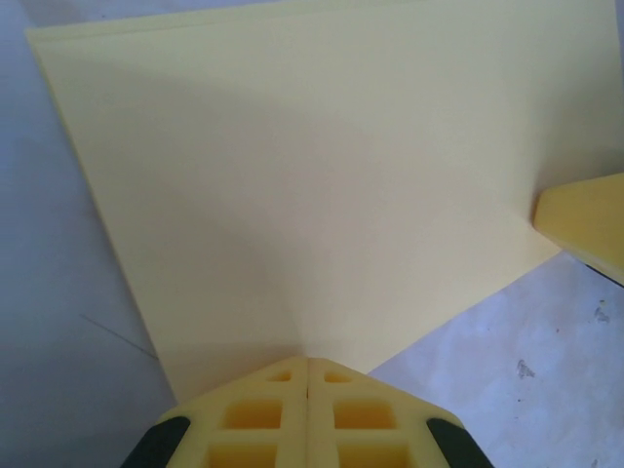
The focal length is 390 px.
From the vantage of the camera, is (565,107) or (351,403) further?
(565,107)

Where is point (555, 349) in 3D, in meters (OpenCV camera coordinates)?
(0.099, 0.045, 0.151)

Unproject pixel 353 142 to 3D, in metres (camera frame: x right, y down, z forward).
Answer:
(0.012, -0.025, 0.100)

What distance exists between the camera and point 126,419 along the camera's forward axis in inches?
3.15

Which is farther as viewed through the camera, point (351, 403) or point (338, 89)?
point (338, 89)

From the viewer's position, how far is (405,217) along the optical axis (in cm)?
11.0

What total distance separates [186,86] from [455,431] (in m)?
0.081

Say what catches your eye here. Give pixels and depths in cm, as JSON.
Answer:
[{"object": "sheet", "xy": [322, 175], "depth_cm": 9.6}]

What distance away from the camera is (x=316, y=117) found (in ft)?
0.310

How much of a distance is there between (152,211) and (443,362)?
98 mm

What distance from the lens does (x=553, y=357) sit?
0.150m

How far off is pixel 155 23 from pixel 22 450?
8.7 centimetres

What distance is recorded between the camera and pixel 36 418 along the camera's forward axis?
0.073 m

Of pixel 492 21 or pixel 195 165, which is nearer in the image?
pixel 195 165

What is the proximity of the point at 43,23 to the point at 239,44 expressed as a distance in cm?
3.6

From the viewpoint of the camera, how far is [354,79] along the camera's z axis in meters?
0.098

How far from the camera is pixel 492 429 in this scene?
137mm

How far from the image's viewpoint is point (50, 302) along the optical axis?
0.237 ft
